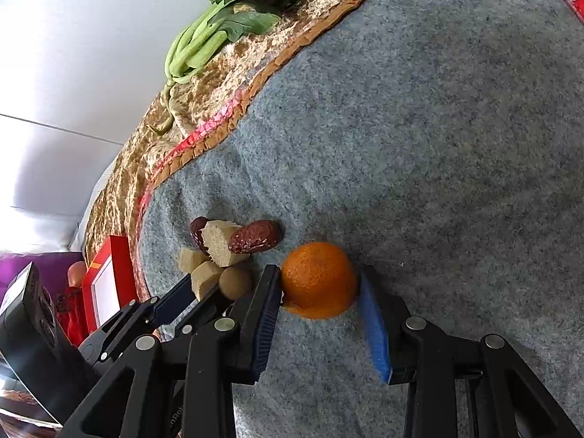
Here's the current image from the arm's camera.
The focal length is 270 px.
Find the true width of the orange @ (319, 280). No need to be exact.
About 3cm

